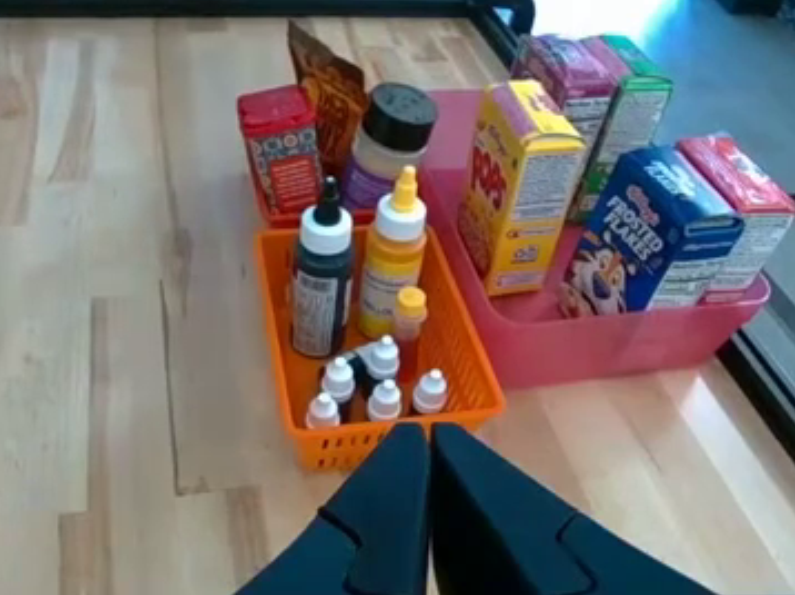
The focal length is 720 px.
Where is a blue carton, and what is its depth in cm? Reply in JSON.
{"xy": [660, 234], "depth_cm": 39.4}
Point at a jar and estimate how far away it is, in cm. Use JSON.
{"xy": [400, 118], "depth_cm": 43.4}
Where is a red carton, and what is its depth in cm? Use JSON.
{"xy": [749, 189], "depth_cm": 40.2}
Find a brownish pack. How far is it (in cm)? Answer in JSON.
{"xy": [325, 74], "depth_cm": 48.6}
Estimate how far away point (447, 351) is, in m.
0.41
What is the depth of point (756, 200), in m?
0.40
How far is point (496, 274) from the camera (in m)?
0.49
